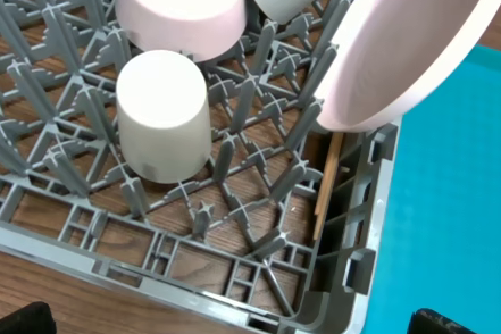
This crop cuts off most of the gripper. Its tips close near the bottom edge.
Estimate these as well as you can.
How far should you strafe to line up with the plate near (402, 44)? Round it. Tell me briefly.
Something like 0.14 meters right.
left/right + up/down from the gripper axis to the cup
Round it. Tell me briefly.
0.04 meters left and 0.02 meters up, then it's aligned.
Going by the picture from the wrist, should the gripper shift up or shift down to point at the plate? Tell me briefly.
Up, in the camera frame.
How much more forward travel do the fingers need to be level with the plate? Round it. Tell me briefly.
0.25 meters from the fingertips.
